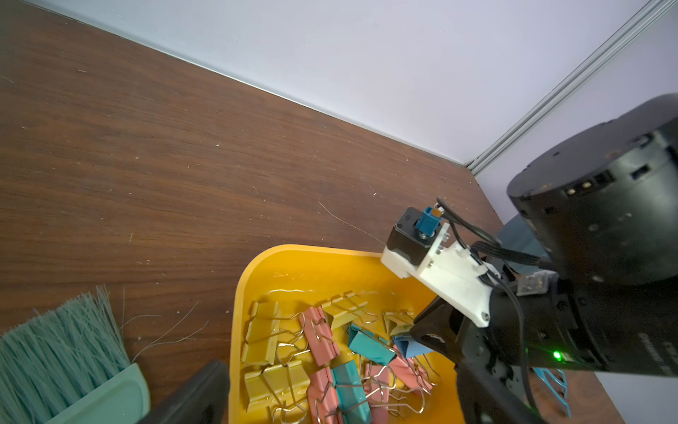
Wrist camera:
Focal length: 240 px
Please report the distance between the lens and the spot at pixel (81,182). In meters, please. 0.228 m
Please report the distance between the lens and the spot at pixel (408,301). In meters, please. 0.325 m
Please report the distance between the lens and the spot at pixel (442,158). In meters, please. 0.693 m
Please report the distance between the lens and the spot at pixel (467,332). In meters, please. 0.171 m
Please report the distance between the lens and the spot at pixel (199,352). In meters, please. 0.202 m
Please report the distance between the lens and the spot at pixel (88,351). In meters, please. 0.169 m
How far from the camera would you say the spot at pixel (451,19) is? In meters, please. 0.435 m
